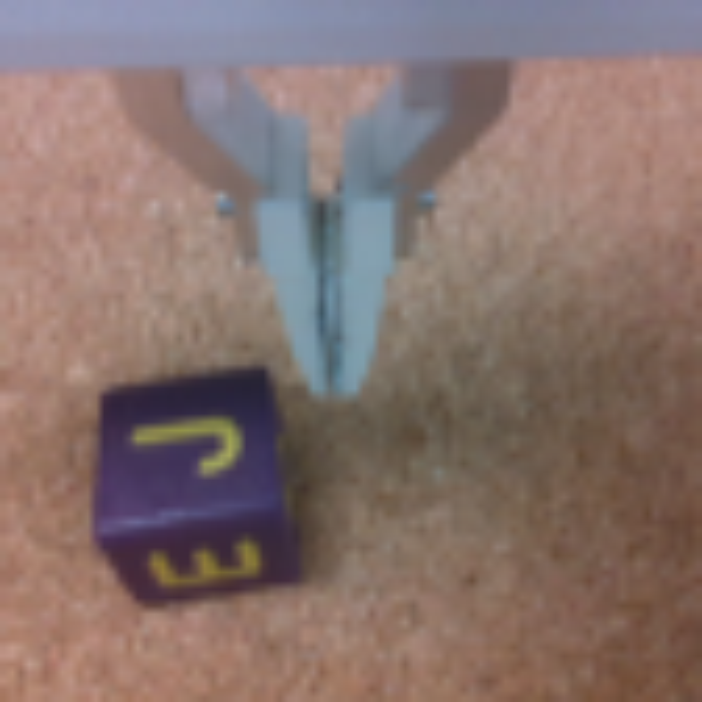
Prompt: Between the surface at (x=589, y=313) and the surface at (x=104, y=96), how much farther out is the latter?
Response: The extra depth of the surface at (x=104, y=96) over the surface at (x=589, y=313) is 2.7 inches.

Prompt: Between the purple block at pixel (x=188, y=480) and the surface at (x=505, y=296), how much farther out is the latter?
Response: The extra depth of the surface at (x=505, y=296) over the purple block at pixel (x=188, y=480) is 2.5 inches.

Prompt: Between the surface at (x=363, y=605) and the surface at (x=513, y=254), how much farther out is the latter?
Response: The extra depth of the surface at (x=513, y=254) over the surface at (x=363, y=605) is 2.1 inches.

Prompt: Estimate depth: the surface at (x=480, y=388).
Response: The surface at (x=480, y=388) is at a depth of 8.3 inches.

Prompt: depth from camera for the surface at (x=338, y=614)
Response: From where the picture was taken, the surface at (x=338, y=614) is about 7.1 inches away.

